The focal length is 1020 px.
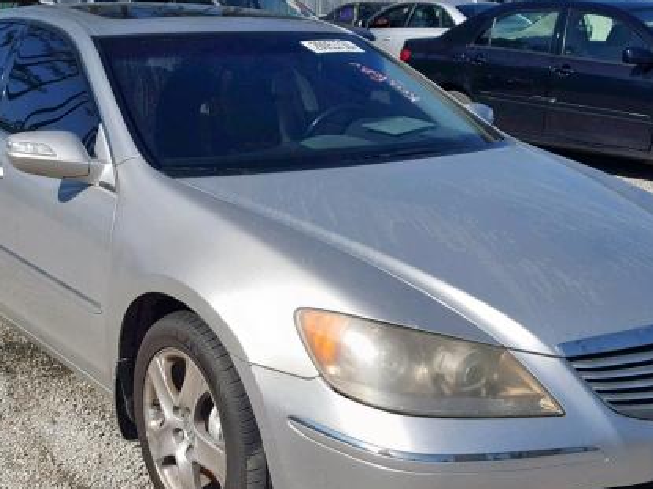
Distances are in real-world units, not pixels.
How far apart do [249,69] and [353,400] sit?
1.76 meters

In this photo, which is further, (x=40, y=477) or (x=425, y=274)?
(x=40, y=477)

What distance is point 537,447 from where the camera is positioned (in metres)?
2.47

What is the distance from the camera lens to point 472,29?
10310mm

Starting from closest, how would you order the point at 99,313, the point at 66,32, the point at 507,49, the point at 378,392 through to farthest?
the point at 378,392 → the point at 99,313 → the point at 66,32 → the point at 507,49

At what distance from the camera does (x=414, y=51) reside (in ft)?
35.5

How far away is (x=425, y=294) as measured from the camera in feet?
8.67

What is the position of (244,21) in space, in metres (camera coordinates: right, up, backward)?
(-0.34, 0.92, -4.20)

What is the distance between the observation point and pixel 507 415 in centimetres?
248

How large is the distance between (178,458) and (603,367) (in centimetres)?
129

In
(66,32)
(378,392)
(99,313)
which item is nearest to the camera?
(378,392)

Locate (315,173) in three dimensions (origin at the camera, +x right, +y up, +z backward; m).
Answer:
(-0.04, 0.24, -3.40)

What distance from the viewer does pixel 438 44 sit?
1056 cm

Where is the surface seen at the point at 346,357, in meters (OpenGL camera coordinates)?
(0.05, -0.28, -2.53)

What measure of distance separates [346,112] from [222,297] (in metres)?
1.37

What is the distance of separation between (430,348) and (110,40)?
1.93 metres

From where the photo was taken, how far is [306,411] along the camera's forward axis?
253cm

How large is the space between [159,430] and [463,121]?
74.0 inches

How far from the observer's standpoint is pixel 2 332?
4823mm

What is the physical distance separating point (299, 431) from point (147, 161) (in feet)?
3.86

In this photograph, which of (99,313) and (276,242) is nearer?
(276,242)

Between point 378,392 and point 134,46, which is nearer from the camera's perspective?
point 378,392

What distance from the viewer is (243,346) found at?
2672 millimetres
